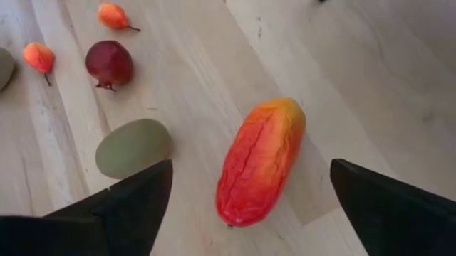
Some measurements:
### Give me the range from the camera to the wrinkled red-orange elongated toy fruit at pixel x=263, y=150. I need it in inches.
About 6.8 inches from the camera.

### Is the wrinkled red-orange elongated toy fruit at pixel x=263, y=150's width bigger than 3 inches? Answer yes or no.
no

### Compute the real length of the wrinkled red-orange elongated toy fruit at pixel x=263, y=150. I need it in inches.
Estimated 4.4 inches.

